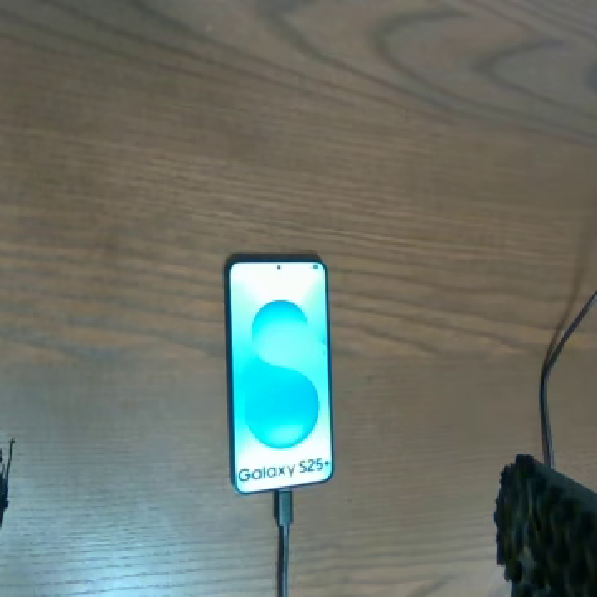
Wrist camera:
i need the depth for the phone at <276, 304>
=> Roughly 372 mm from the viewpoint.
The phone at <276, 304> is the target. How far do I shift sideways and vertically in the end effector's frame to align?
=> It's 18 mm right and 95 mm down.
